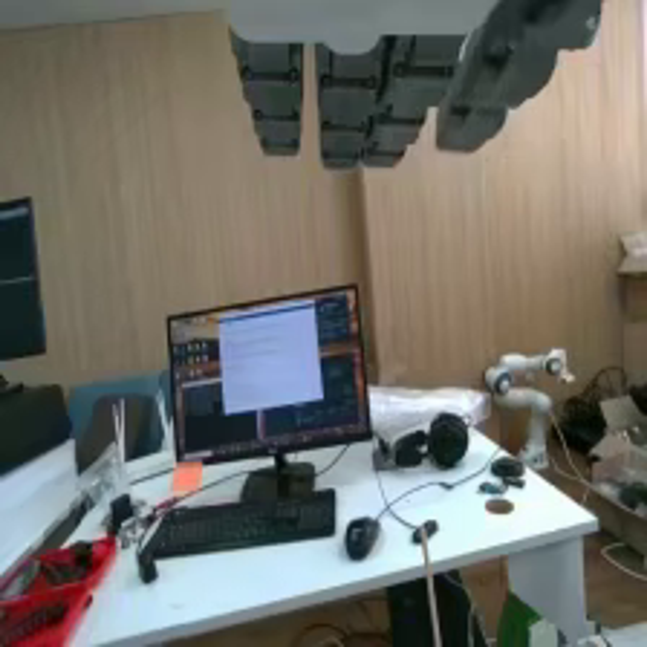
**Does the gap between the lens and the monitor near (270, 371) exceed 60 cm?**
Yes

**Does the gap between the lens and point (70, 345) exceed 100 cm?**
Yes

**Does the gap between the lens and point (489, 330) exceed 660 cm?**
No

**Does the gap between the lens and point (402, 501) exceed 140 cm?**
No

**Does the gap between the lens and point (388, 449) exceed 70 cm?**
Yes

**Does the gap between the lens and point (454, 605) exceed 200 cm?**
No

